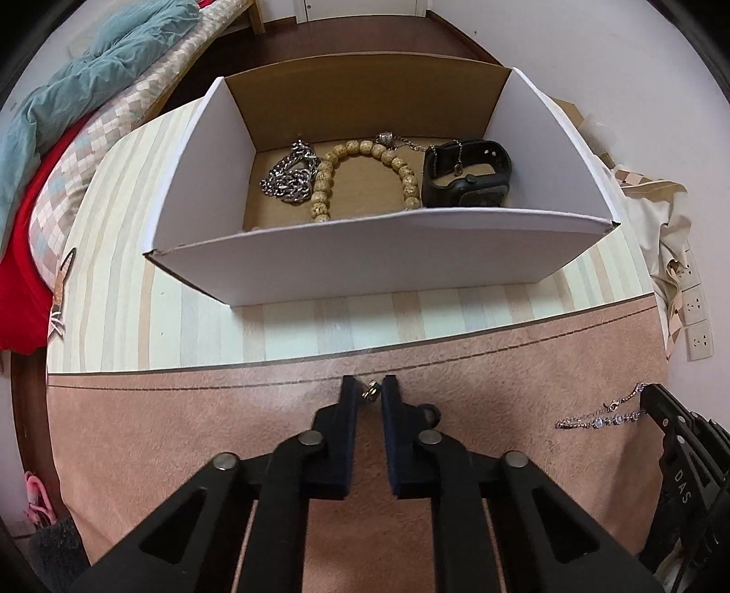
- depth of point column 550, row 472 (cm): 11.5
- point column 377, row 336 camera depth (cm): 13.7
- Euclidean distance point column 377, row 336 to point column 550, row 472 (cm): 13.1
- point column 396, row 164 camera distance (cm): 15.5
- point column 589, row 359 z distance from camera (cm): 13.1
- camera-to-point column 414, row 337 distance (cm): 13.6
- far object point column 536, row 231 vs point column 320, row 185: point column 320, row 185
